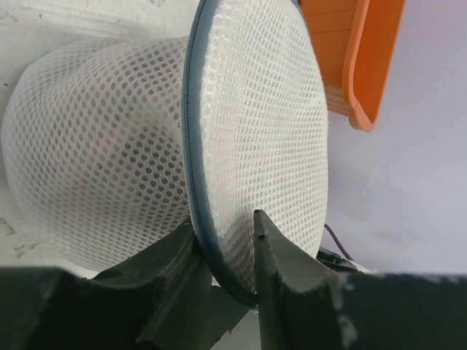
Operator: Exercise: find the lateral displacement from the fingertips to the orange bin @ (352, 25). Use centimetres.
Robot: 13.4 right
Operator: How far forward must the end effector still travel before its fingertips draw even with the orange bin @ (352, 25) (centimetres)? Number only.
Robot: 30.1
